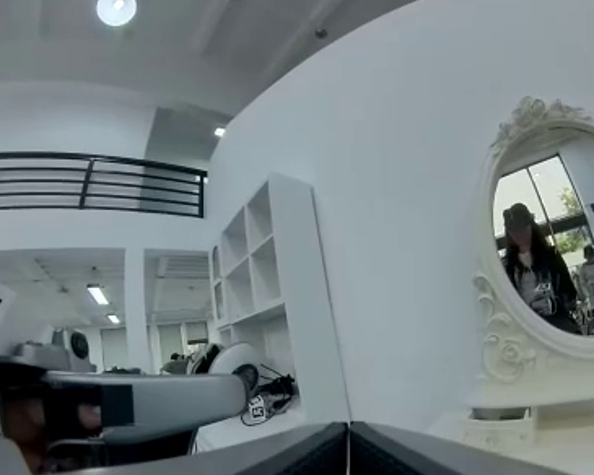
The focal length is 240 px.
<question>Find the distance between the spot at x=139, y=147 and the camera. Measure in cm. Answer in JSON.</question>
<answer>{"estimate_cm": 363.6}</answer>
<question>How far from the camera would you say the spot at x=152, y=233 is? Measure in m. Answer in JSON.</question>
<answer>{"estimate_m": 2.862}</answer>
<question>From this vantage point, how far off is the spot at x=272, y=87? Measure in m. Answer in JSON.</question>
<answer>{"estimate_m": 2.125}</answer>
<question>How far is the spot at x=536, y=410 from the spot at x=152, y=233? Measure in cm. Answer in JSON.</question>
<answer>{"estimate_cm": 343.9}</answer>
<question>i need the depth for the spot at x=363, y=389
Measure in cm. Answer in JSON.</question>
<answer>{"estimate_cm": 87.4}</answer>
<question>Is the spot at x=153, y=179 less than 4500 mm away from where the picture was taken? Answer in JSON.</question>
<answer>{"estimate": true}</answer>
